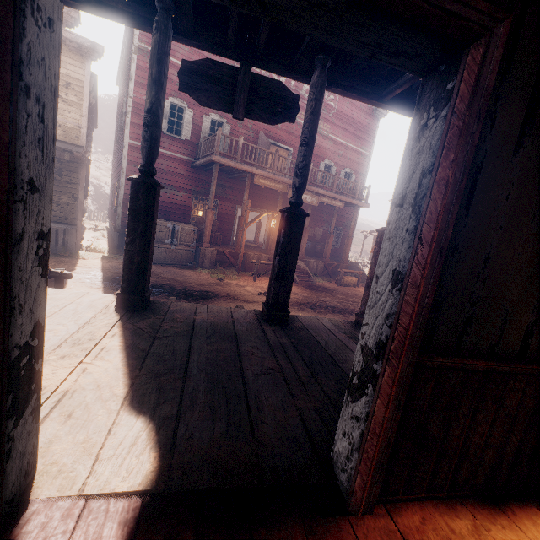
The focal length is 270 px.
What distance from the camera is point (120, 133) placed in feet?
50.6

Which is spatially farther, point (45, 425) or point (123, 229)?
point (123, 229)

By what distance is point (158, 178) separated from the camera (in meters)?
13.1

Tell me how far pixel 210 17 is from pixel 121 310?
391 cm

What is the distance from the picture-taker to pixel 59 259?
9.36 m

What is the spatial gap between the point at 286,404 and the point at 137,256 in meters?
2.55

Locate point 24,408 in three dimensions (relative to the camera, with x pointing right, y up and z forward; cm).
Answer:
(-102, -58, 113)

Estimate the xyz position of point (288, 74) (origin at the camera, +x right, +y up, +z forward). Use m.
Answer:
(0.27, 2.92, 4.03)

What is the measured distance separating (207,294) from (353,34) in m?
7.74

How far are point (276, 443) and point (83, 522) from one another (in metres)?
1.01

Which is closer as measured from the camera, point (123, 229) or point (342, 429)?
point (342, 429)

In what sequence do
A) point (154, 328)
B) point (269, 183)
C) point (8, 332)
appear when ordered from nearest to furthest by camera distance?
point (8, 332)
point (154, 328)
point (269, 183)

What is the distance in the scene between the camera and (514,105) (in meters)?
1.22

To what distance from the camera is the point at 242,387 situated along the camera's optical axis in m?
2.23

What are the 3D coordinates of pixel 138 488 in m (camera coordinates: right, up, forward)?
(-0.62, -1.04, 1.28)

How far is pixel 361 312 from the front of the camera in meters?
4.51

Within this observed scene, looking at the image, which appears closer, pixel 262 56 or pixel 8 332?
pixel 8 332

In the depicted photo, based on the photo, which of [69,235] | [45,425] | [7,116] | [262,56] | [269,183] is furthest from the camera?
[269,183]

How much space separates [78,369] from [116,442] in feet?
2.93

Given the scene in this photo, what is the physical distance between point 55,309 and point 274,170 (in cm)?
1127

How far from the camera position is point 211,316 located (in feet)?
12.2

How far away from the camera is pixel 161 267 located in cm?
1110

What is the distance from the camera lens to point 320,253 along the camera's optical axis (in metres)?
18.0
